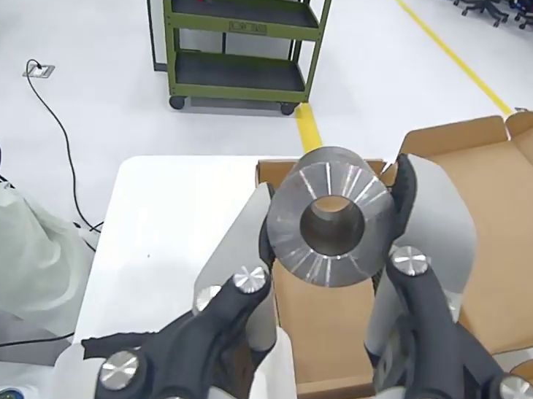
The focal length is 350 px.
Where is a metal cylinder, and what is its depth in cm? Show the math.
Pixel: (323, 241)
Endpoints: (294, 273), (372, 171)
Apparent span = sqrt((372 - 294)^2 + (273 - 171)^2) = 128 px
Physical span: about 4.0 cm
Depth = focal length * physical span / apparent span = 350 * 4.0 / 128 = 10.9 cm
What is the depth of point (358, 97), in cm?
189.1
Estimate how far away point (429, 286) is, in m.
0.08
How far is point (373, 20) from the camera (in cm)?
268.2
